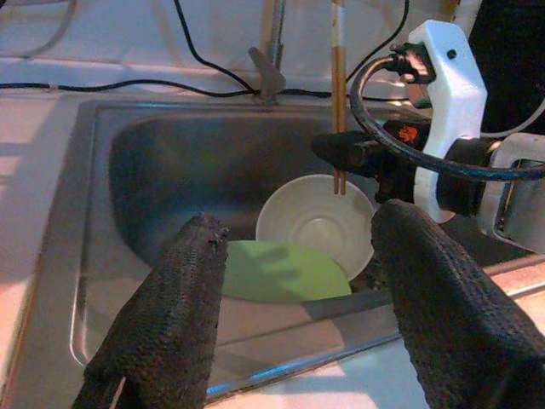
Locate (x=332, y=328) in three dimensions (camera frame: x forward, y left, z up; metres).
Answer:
(0.171, -0.028, -0.058)

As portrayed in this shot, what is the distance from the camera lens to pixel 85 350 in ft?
0.481

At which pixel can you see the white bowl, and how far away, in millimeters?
(317,225), 509 millimeters

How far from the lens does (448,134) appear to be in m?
0.201

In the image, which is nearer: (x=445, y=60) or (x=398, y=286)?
(x=398, y=286)

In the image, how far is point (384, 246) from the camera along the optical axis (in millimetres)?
97

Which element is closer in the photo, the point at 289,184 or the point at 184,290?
the point at 184,290

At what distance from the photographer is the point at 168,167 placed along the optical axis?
47.5cm

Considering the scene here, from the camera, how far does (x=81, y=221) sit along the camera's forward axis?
224 mm

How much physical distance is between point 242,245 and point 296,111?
233 mm

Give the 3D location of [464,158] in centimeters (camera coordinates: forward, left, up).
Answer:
(19.8, -10.9, 2.9)

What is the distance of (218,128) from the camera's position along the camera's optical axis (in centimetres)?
50.1

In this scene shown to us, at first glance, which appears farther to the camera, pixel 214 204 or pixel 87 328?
pixel 214 204

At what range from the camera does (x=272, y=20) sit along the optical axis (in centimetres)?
50.7

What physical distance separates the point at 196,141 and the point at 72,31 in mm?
212

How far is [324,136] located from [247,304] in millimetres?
151

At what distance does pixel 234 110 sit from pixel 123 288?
379 mm

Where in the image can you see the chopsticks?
(340, 95)

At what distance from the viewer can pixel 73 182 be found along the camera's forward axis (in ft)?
0.870
